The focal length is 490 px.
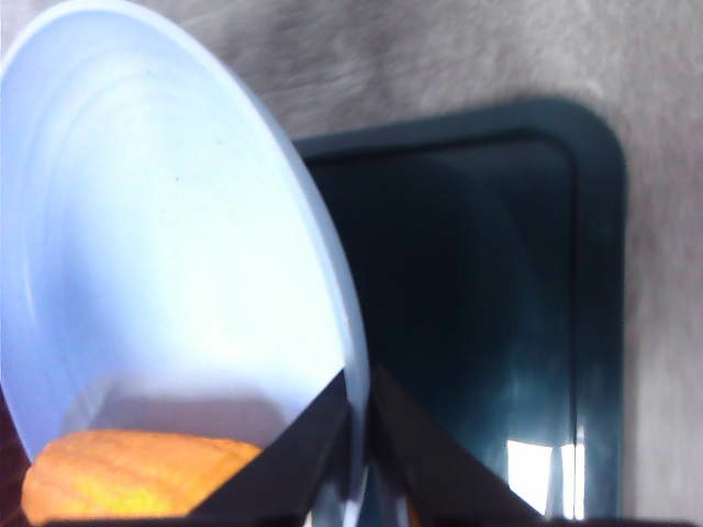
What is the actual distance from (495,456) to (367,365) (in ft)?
0.272

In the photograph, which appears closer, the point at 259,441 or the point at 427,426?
the point at 427,426

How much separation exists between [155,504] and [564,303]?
4.83 inches

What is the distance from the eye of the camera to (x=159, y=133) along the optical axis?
0.497 feet

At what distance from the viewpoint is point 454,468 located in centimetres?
7.6

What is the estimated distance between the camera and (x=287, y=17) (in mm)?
213

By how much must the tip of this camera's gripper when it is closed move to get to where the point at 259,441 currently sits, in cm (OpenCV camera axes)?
(-2.9, 2.1, 1.6)

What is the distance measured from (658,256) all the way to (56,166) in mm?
203

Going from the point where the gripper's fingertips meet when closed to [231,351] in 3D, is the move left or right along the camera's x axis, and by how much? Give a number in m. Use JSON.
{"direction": "left", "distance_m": 0.041}

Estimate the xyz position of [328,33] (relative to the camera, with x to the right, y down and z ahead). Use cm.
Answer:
(-1.3, -9.2, 20.1)

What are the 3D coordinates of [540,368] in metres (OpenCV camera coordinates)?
(0.055, 0.032, 0.151)

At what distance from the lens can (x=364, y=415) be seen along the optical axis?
101 mm

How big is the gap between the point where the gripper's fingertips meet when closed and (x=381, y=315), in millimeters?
59

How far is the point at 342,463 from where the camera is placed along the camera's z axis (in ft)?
0.308

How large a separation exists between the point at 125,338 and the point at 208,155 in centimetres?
8.8

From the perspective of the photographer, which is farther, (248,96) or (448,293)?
(448,293)

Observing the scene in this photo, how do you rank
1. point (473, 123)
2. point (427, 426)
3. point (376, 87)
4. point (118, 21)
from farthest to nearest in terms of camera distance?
point (376, 87)
point (473, 123)
point (118, 21)
point (427, 426)

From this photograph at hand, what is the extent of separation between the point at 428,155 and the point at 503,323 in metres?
0.062

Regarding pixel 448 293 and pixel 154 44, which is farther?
pixel 448 293

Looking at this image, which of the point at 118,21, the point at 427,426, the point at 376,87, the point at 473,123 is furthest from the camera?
the point at 376,87

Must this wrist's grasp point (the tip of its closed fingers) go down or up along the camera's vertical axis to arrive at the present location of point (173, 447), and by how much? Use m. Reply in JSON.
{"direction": "down", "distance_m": 0.023}

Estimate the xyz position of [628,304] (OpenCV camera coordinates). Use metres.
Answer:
(0.077, 0.012, 0.142)

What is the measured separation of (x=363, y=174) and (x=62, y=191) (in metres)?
0.114

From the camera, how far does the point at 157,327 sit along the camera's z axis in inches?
6.94

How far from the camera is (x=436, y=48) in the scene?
0.576 ft

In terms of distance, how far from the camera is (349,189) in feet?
0.620

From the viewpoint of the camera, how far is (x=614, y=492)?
0.139 metres
